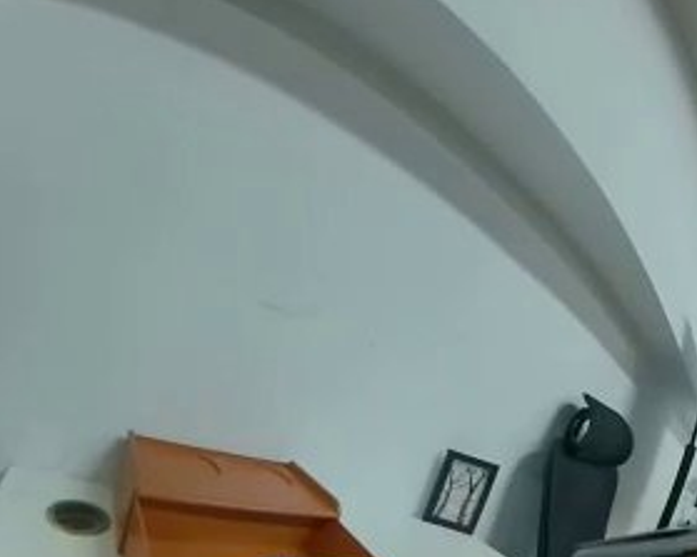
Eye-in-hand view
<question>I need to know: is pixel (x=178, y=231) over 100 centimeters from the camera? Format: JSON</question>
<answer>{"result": false}</answer>
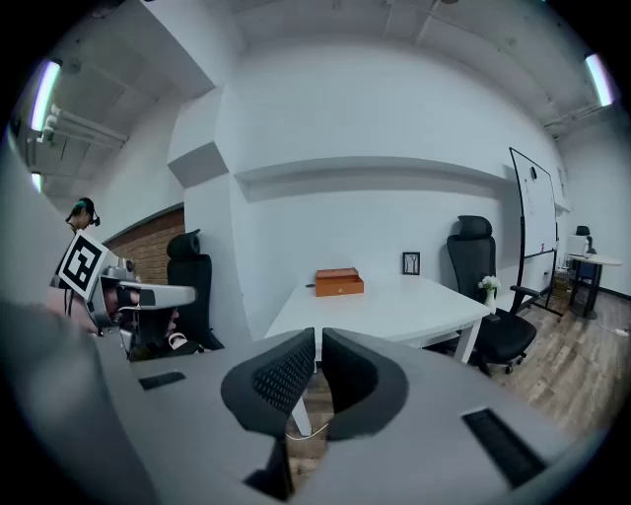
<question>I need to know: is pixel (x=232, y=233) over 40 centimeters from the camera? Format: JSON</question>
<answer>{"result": true}</answer>
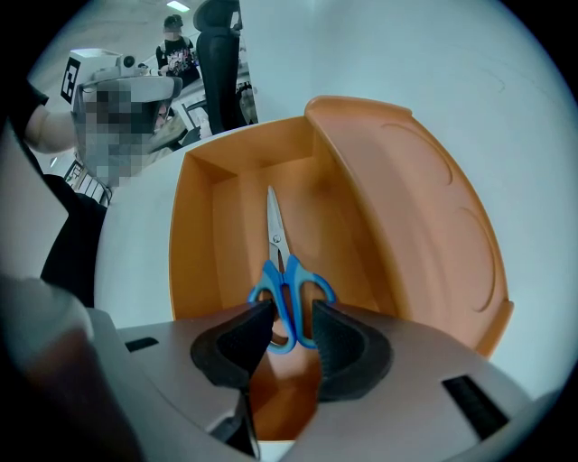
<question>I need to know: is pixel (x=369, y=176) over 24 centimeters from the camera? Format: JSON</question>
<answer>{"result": false}</answer>
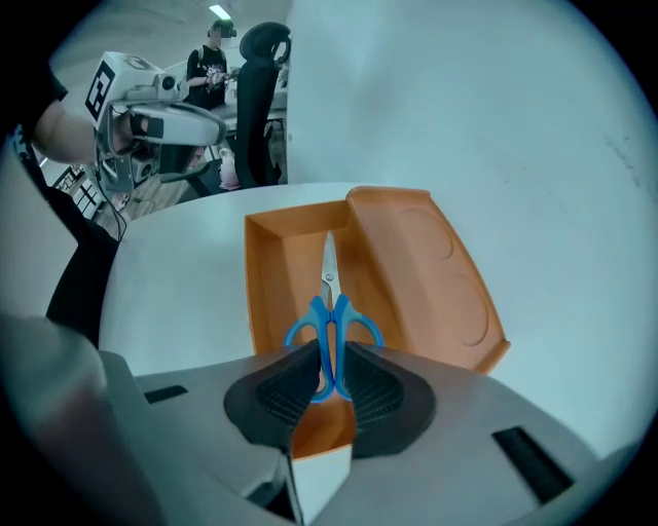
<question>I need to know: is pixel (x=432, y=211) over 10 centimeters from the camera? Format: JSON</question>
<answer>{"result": true}</answer>
